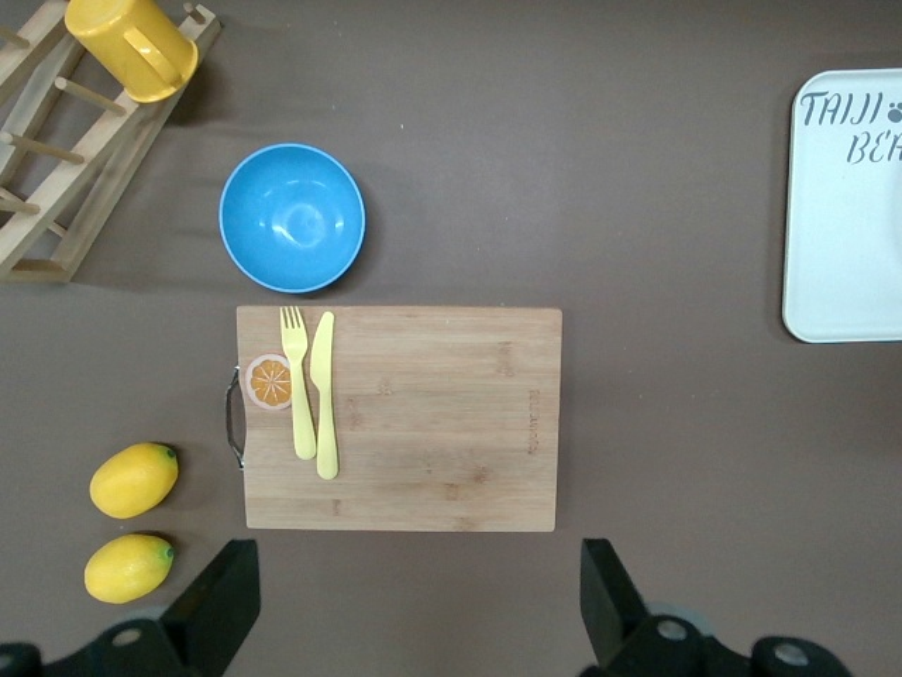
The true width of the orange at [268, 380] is 5 cm.
